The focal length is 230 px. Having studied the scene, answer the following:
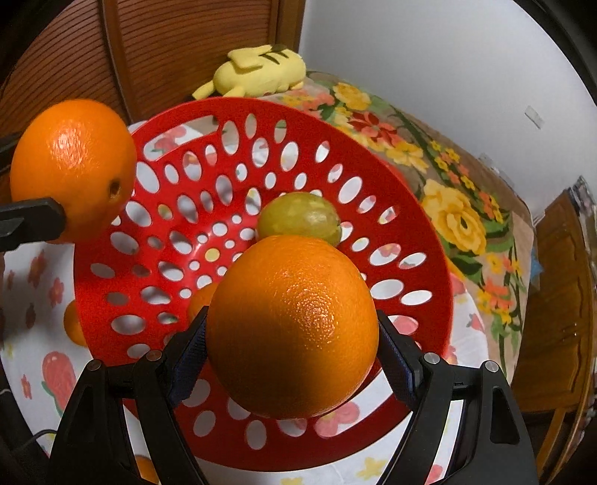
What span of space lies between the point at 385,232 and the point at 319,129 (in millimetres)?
101

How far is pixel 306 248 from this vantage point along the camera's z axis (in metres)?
0.09

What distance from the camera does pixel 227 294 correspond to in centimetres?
8.6

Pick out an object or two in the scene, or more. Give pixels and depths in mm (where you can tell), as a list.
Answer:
- cloth (41, 332)
- greenish-yellow fruit (299, 218): 160 mm
- basket (243, 105): 166 mm

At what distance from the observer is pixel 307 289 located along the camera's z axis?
0.258 feet

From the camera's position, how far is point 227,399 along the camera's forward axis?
0.344ft

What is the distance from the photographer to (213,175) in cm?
19.3

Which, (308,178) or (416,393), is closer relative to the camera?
(416,393)

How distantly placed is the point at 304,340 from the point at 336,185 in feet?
0.49

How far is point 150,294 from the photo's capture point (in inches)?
5.94

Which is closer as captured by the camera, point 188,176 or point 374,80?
point 188,176

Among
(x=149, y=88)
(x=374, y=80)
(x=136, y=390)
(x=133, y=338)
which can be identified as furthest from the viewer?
(x=374, y=80)

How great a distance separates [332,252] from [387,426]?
3.14 inches

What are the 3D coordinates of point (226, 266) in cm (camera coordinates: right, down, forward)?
(-5.9, 1.8, 20.0)

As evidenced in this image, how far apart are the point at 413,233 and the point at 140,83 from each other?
84.3cm

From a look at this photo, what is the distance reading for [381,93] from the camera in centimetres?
146.2

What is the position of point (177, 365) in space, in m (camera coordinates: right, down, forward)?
(-0.041, 0.043, 0.068)

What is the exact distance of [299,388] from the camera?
0.226ft
